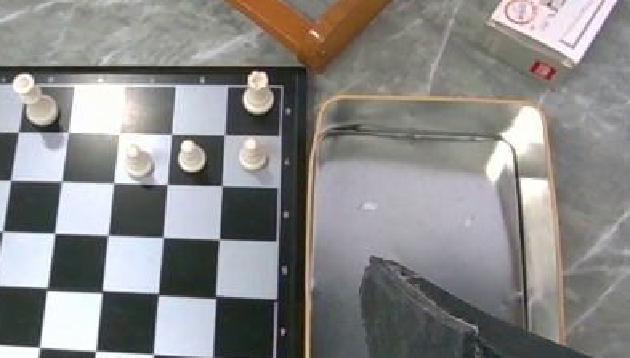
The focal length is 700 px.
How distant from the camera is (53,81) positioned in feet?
1.35

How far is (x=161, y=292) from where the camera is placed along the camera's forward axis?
372 mm

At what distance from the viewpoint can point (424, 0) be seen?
1.523 ft

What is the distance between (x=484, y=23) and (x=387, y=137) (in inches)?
3.98

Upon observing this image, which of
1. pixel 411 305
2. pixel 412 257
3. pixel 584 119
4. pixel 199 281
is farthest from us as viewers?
pixel 584 119

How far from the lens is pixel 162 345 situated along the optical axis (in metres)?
0.36

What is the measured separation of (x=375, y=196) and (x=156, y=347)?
151mm

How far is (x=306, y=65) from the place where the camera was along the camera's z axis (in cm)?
42.5

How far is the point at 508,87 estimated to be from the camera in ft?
1.46

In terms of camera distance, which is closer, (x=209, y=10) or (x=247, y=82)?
(x=247, y=82)

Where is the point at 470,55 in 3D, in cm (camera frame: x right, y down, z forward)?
(9.2, -7.5, 45.2)

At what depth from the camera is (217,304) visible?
1.220 ft

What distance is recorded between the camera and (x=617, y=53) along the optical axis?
456mm

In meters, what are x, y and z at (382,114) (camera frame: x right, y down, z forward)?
(0.035, -0.036, 0.402)

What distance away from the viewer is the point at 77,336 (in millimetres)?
360

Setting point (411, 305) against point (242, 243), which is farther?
point (242, 243)

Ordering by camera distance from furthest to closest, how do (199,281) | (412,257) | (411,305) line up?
(412,257) → (199,281) → (411,305)

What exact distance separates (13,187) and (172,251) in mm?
104

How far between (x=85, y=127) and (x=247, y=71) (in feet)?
0.34

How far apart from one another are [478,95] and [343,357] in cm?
17.8

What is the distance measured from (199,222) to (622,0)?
296 mm

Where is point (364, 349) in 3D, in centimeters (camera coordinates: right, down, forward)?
(2.5, 9.1, 38.2)

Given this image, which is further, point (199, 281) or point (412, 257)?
point (412, 257)
